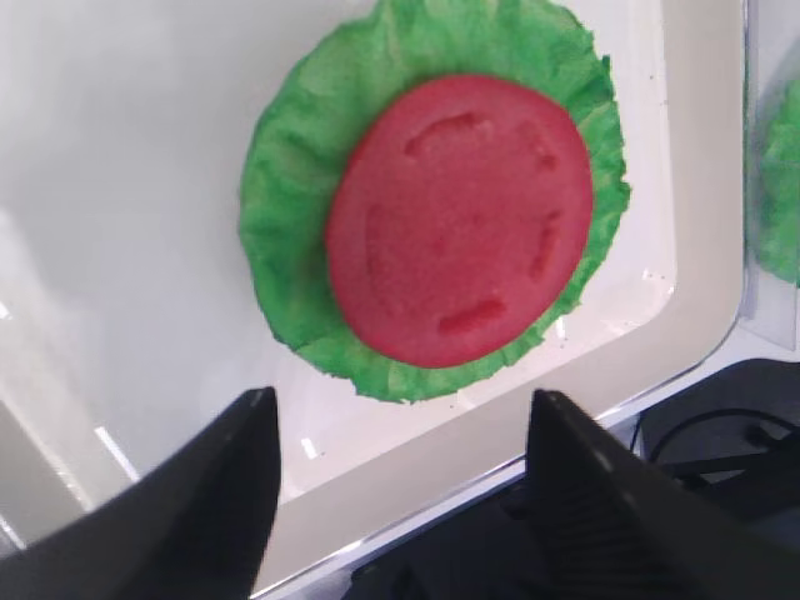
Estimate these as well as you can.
Input: I need the distance between the fingertips and the slice at [459, 221]. I need it in centimeters. Round it. Format: JSON
Output: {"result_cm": 7}
